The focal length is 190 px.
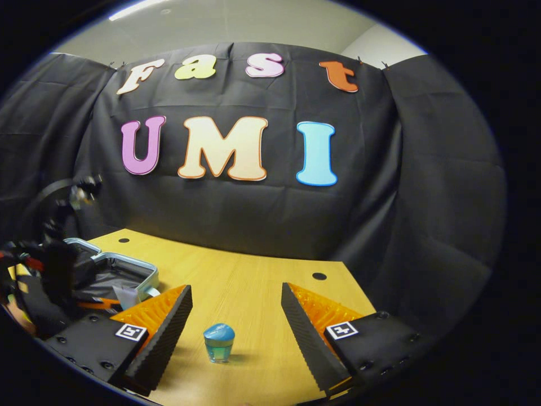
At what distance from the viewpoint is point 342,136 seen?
704mm

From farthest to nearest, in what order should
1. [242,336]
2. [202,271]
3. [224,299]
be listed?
[202,271] > [224,299] > [242,336]

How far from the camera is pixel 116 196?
660mm

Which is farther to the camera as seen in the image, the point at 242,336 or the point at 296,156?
the point at 296,156

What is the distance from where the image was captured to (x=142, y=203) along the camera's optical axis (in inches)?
26.72

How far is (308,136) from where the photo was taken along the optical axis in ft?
2.266

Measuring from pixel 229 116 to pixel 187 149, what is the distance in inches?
9.46

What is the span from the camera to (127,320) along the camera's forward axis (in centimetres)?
5.8

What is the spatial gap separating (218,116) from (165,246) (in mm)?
673

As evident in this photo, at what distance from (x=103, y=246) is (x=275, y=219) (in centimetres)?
74.7

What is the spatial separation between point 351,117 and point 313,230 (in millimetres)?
619

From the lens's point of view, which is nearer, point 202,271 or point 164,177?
point 202,271

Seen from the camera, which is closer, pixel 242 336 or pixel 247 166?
pixel 242 336

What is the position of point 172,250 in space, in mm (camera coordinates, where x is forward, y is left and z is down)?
(627, 388, 218)

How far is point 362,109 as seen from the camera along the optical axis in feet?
2.302

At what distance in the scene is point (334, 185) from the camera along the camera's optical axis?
2.335 ft

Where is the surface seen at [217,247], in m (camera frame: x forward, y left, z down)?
(0.725, 0.223, 0.216)

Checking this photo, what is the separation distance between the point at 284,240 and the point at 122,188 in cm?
81.8

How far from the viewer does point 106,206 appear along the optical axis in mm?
642

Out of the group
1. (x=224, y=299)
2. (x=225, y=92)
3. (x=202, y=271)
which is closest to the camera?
(x=224, y=299)

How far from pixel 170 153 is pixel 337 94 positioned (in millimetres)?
851

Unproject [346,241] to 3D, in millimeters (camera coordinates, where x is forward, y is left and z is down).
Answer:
(752, -352, 189)

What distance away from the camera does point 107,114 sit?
582 millimetres
